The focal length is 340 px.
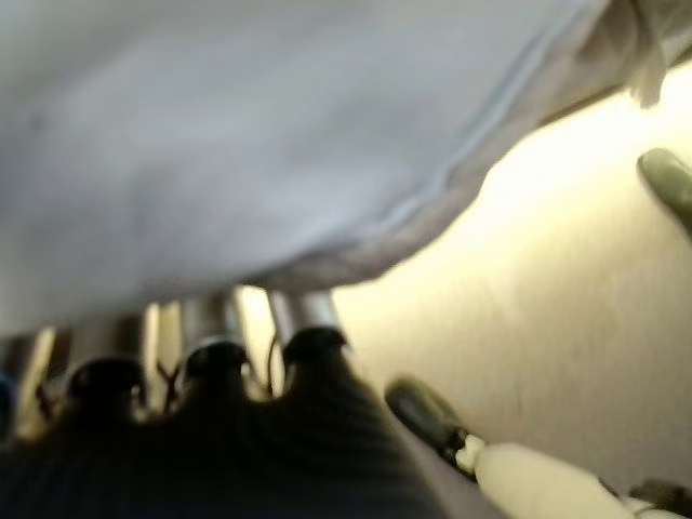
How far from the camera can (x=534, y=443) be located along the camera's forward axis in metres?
0.495

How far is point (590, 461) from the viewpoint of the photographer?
1.527 feet

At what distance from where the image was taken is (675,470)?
432 millimetres

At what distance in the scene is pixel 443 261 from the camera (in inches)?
23.46

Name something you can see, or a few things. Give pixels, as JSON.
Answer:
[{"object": "duvet", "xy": [271, 142]}]
